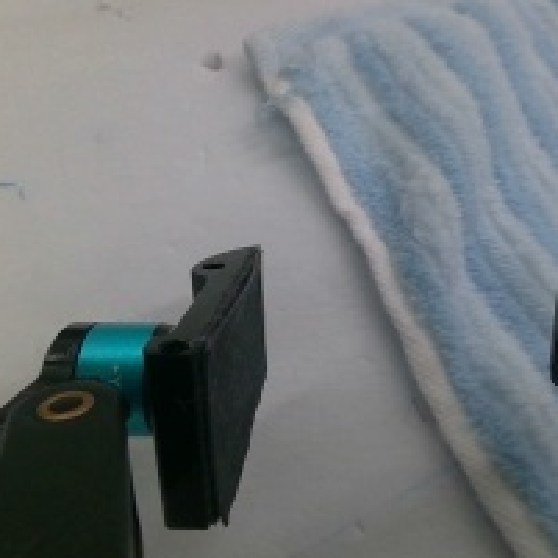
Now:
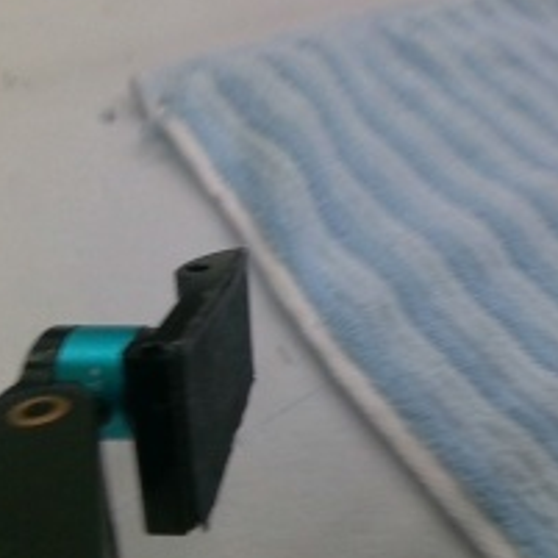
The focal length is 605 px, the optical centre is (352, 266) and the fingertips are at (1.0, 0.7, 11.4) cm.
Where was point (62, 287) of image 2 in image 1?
[152, 287]
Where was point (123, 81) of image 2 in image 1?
[236, 36]
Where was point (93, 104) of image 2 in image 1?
[197, 44]
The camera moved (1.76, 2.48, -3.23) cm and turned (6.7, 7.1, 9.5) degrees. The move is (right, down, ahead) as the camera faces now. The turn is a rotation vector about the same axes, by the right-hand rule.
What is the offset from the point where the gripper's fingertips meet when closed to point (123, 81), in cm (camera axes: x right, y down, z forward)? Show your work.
In image 1: (236, 36)
Lens distortion: small
With the camera's turn undone = (236, 36) rotated by (-6.7, -7.1, -9.5) degrees = (131, 135)
Parallax in y = 135 - 81 = 54 px
Pixels from centre = 135 - 266 = -131 px
Depth = (focal length * move down - pixels from centre * move ahead) / parallax = (605 * 2.48 - (-131) * (-3.23)) / 54 = (1500.4 - 423.13) / 54 = 1077.27 / 54 = 19.9 cm
Right of the camera = (x - centre x) * depth / focal length = (123 - 352) * 19.9 / 605 = -7.5 cm
Down from the camera = (y - centre y) * depth / focal length = (81 - 266) * 19.9 / 605 = -6.1 cm
Offset = (right, down, depth) - fingertips = (-7.5, -6.1, 19.9) - (1.0, 0.7, 11.4) = (-8.5, -6.8, 8.5) cm
Between the fingers? no
